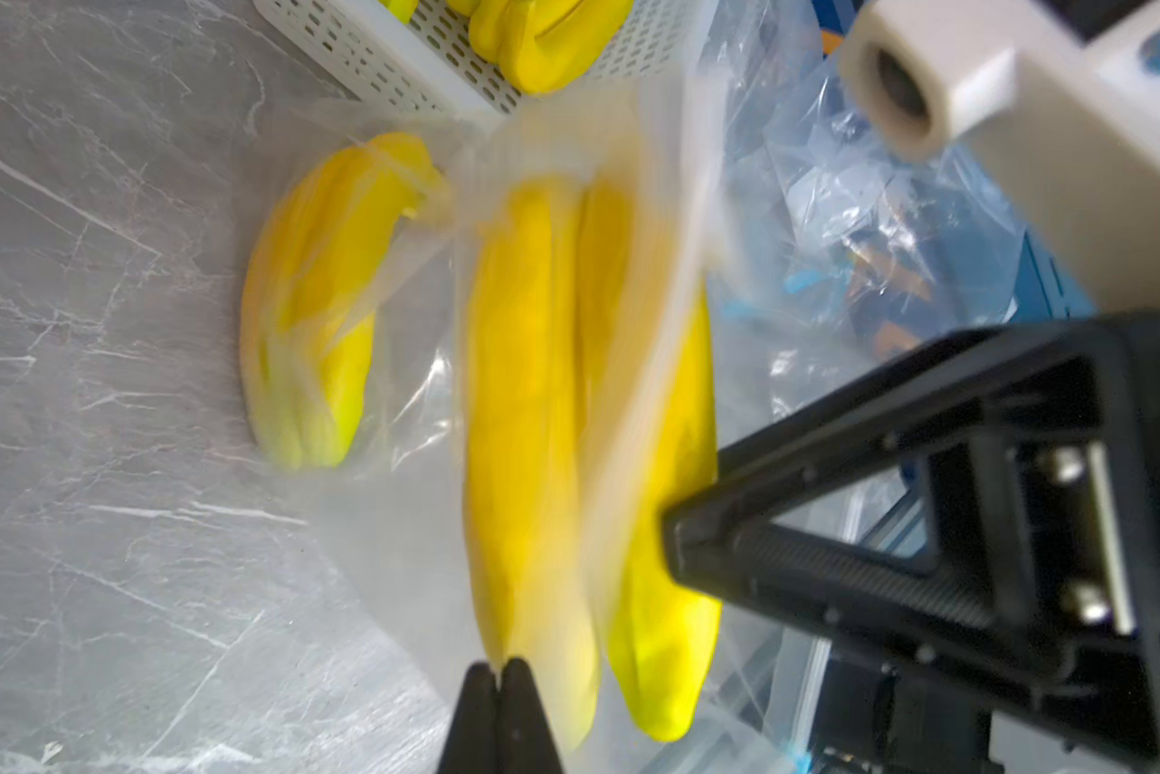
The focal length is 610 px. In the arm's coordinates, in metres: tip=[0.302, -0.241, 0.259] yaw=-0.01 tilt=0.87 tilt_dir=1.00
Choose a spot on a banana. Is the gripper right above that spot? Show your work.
Banana: at (318, 401)
Where the gripper would land: (235, 565)
Gap right in the image ≈ 0.016 m
Gap up in the image ≈ 0.068 m
Image right, in the arm's axes = (cos(yaw), sin(yaw)) = (cos(-0.01), sin(-0.01)) = (1.000, -0.010)
Image up, in the arm's axes = (-sin(yaw), cos(yaw)) = (0.010, 1.000)
Move = gap right × image right + gap up × image up = 0.016 × (1.000, -0.010) + 0.068 × (0.010, 1.000) = (0.017, 0.068) m
New position = tip + move = (0.302, -0.241) + (0.017, 0.068) = (0.319, -0.173) m
Length of the move = √(0.017² + 0.068²) = 0.070 m
Lined up (within 0.02 m)? 0.070 ≥ 0.02, so no
